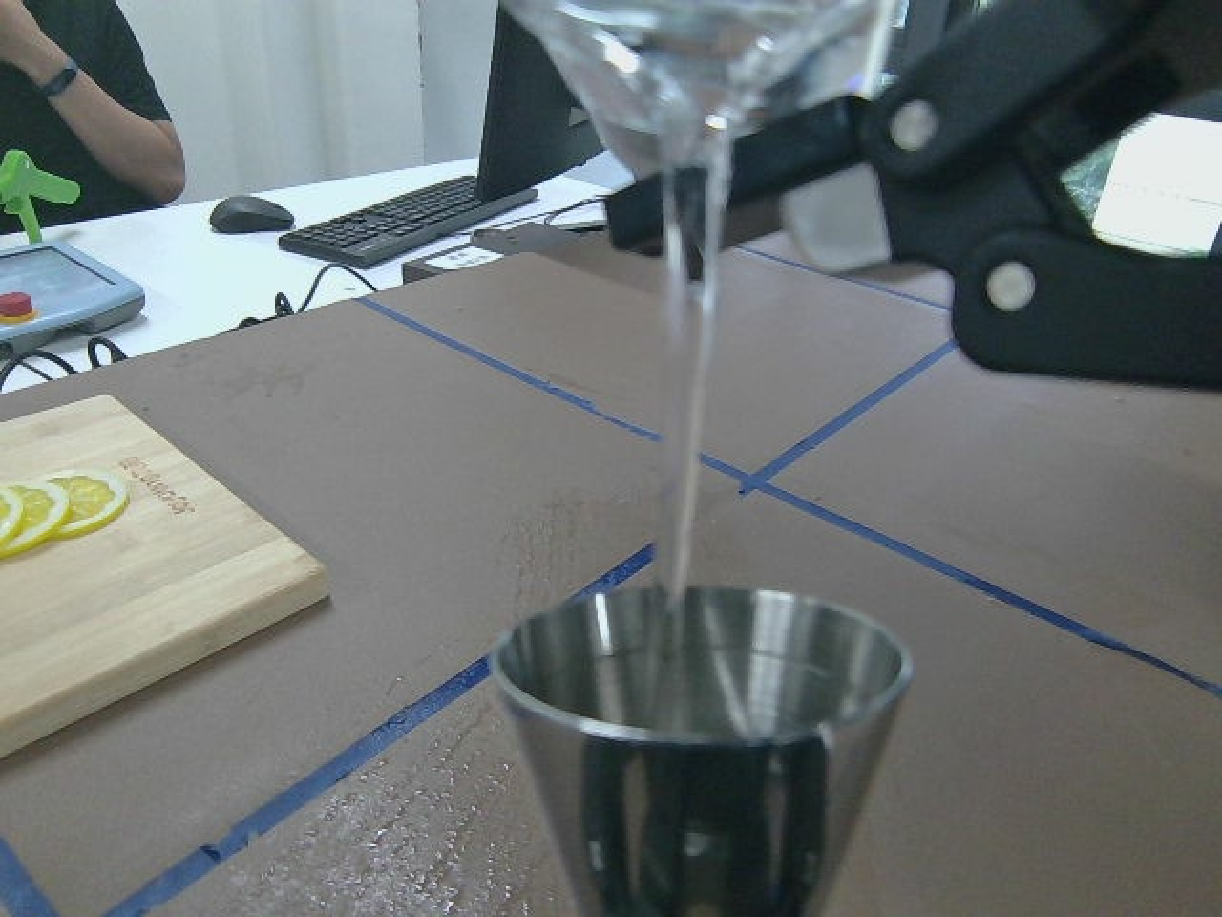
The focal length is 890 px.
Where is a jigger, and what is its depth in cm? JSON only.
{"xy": [701, 772], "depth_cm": 9.0}
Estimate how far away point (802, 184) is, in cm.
11.3
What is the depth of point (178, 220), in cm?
123.1
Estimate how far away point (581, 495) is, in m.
0.511
